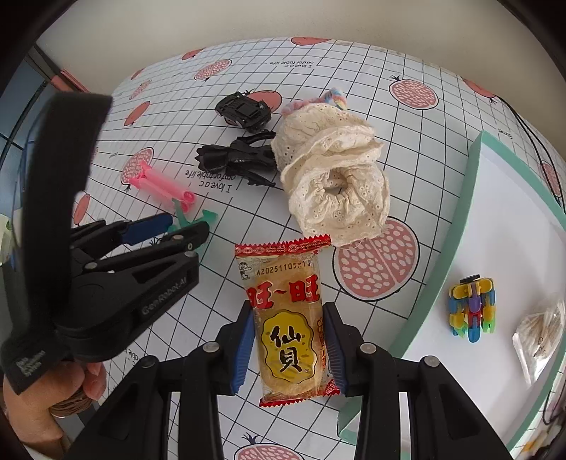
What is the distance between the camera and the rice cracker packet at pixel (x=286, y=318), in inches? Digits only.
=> 4.1
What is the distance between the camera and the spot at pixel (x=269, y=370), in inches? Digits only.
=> 3.9
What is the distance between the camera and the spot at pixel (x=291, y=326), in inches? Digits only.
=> 4.0
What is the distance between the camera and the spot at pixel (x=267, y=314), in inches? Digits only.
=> 4.1
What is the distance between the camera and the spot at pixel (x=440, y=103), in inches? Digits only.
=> 7.1
